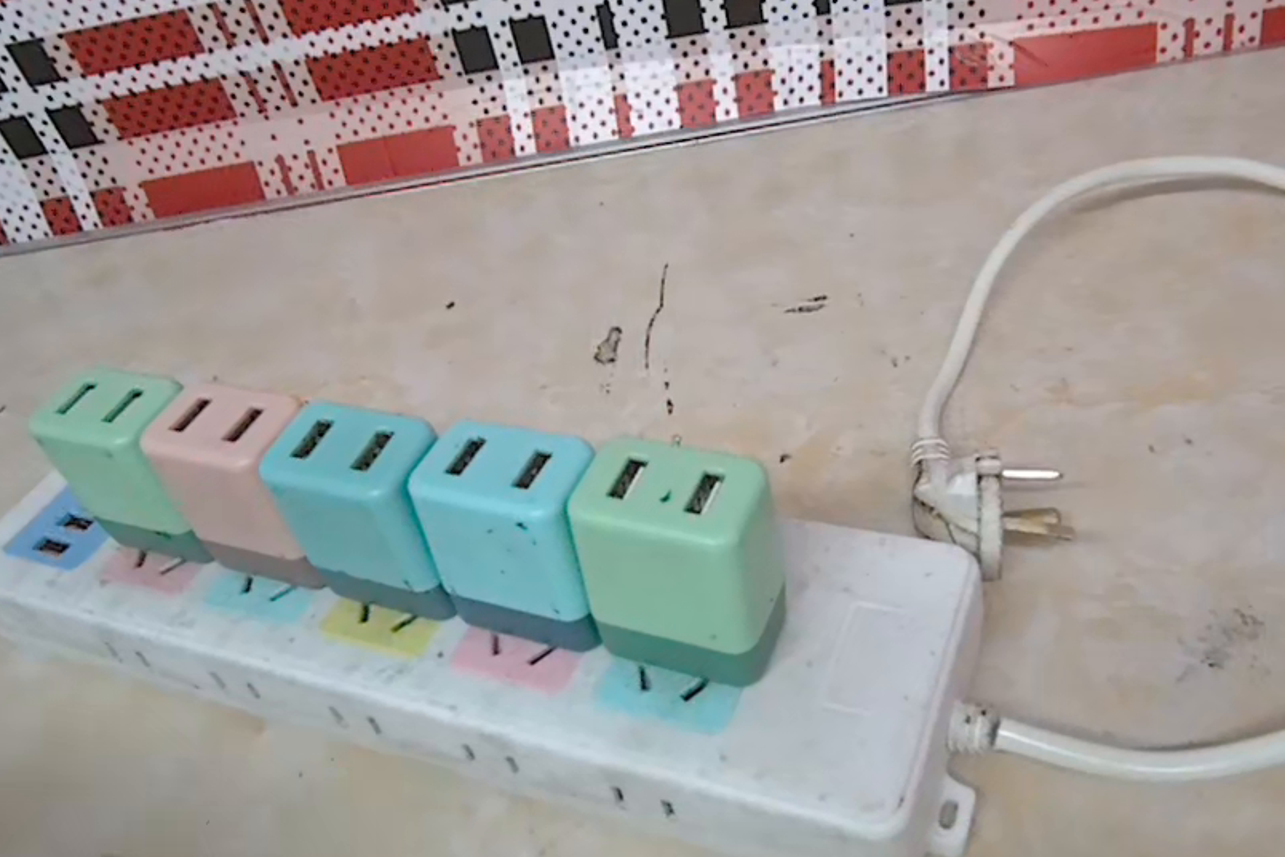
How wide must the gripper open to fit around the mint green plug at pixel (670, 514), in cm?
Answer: It's about 4.6 centimeters across.
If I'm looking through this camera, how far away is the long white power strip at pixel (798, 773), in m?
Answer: About 0.230 meters.
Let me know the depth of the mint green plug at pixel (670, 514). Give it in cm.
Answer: Approximately 22.3 centimeters.
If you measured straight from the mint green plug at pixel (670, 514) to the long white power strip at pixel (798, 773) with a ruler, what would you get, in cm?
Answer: It's about 5.9 centimeters.
